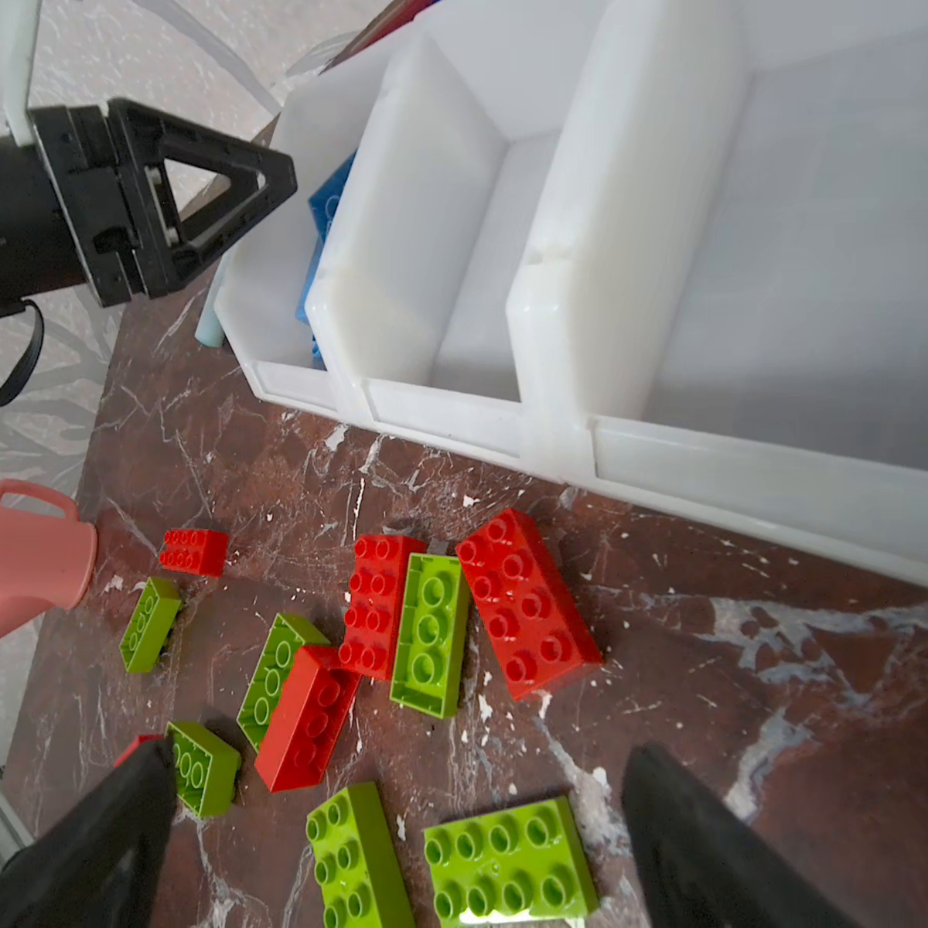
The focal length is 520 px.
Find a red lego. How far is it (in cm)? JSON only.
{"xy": [527, 607], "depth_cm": 19.8}
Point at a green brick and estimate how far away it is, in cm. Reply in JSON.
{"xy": [511, 871], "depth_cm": 19.0}
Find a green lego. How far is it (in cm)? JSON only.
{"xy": [434, 616], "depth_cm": 23.7}
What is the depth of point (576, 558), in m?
0.212
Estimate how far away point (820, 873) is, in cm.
14.2
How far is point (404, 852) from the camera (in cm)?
23.1
